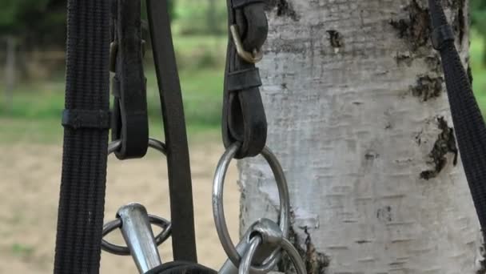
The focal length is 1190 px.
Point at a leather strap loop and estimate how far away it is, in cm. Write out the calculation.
Position in the image: (85, 118)
Edges: (62, 118), (109, 119)
Size in pixels = √((109 - 62)² + (119 - 118)²) = 47 px
True size ≈ 2.6 cm
Depth = focal length · true size / size in pixels = 1190 · 2.6 / 47 = 65.8 cm
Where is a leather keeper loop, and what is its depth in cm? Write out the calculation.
Position in the image: (243, 79)
Edges: (227, 83), (259, 76)
Size in pixels = √((259 - 227)² + (83 - 76)²) = 33 px
True size ≈ 1.8 cm
Depth = focal length · true size / size in pixels = 1190 · 1.8 / 33 = 64.9 cm
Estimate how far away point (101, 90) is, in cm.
65.4
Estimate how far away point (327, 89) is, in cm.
79.3
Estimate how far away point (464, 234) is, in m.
0.825
